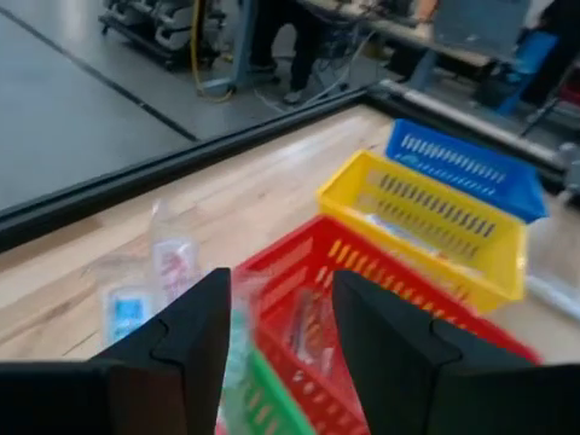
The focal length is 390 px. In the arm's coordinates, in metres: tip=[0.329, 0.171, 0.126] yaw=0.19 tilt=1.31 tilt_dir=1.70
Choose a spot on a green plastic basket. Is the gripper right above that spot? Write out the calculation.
Green plastic basket: at (262, 412)
Where the gripper would land: below the image
Offset right in the image ≈ 0.015 m
Offset up in the image ≈ 0.013 m
Image right, in the arm's axes = (cos(yaw), sin(yaw)) = (cos(0.19), sin(0.19)) = (0.982, 0.189)
Image up, in the arm's axes = (-sin(yaw), cos(yaw)) = (-0.189, 0.982)
Move = offset right × image right + offset up × image up = 0.015 × (0.982, 0.189) + 0.013 × (-0.189, 0.982) = (0.012, 0.016) m
New position = tip + move = (0.329, 0.171) + (0.012, 0.016) = (0.341, 0.187) m
Distance to move = √(0.012² + 0.016²) = 0.02000 m
Lined up (within 0.02 m)? 0.02000 ≥ 0.02, so no
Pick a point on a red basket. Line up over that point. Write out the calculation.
Red basket: at (322, 249)
Where the gripper would land: below the image
Offset right in the image ≈ 0.063 m
Offset up in the image ≈ 0.141 m
Image right, in the arm's axes = (cos(yaw), sin(yaw)) = (cos(0.19), sin(0.19)) = (0.982, 0.189)
Image up, in the arm's axes = (-sin(yaw), cos(yaw)) = (-0.189, 0.982)
Move = offset right × image right + offset up × image up = 0.063 × (0.982, 0.189) + 0.141 × (-0.189, 0.982) = (0.035, 0.150) m
New position = tip + move = (0.329, 0.171) + (0.035, 0.150) = (0.364, 0.321) m
Distance to move = √(0.035² + 0.150²) = 0.154 m
Lined up before the move (within 0.02 m)? 0.154 ≥ 0.02, so no
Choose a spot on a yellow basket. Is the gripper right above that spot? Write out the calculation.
Yellow basket: at (447, 233)
Where the gripper would land: below the image
Offset right in the image ≈ 0.198 m
Offset up in the image ≈ 0.207 m
Image right, in the arm's axes = (cos(yaw), sin(yaw)) = (cos(0.19), sin(0.19)) = (0.982, 0.189)
Image up, in the arm's axes = (-sin(yaw), cos(yaw)) = (-0.189, 0.982)
Move = offset right × image right + offset up × image up = 0.198 × (0.982, 0.189) + 0.207 × (-0.189, 0.982) = (0.155, 0.241) m
New position = tip + move = (0.329, 0.171) + (0.155, 0.241) = (0.484, 0.412) m
Distance to move = √(0.155² + 0.241²) = 0.287 m
Lined up (within 0.02 m)? 0.287 ≥ 0.02, so no
